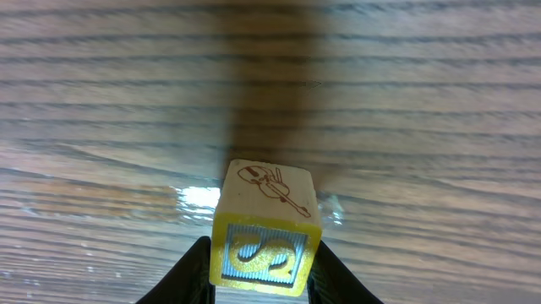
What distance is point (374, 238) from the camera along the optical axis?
0.379 ft

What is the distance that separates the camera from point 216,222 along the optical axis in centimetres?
7.7

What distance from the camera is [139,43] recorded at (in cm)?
8.4

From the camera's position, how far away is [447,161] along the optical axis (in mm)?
99

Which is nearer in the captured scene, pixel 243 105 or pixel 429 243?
pixel 243 105

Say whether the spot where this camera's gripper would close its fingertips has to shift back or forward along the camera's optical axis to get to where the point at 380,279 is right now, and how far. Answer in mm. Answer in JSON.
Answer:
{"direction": "forward", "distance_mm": 31}

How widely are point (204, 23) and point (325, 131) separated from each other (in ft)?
0.169

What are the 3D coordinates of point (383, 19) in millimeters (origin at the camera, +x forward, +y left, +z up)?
(80, -34, 39)

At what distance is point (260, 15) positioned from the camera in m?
0.080

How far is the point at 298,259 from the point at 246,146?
4.2cm

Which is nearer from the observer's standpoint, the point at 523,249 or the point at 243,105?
the point at 243,105

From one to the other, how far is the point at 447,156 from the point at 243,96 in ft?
0.249

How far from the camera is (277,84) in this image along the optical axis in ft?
0.290

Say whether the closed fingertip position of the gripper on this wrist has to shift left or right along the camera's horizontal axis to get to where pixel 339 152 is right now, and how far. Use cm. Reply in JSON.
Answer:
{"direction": "right", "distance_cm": 2.6}

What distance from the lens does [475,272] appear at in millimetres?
123

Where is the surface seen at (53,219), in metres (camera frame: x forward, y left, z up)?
(0.115, 0.091, -0.029)

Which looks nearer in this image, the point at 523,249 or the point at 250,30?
the point at 250,30

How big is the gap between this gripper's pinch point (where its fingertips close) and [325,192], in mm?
31

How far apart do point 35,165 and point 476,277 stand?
7.57 inches

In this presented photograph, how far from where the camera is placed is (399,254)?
0.119 metres

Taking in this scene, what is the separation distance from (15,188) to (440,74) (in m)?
0.162

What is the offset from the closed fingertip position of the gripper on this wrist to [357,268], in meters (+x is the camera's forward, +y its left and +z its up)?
(0.029, -0.040, -0.018)

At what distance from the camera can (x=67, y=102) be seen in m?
0.093

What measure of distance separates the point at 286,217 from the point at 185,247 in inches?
2.51

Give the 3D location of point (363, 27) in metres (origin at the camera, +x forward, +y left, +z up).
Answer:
(0.081, -0.028, 0.037)
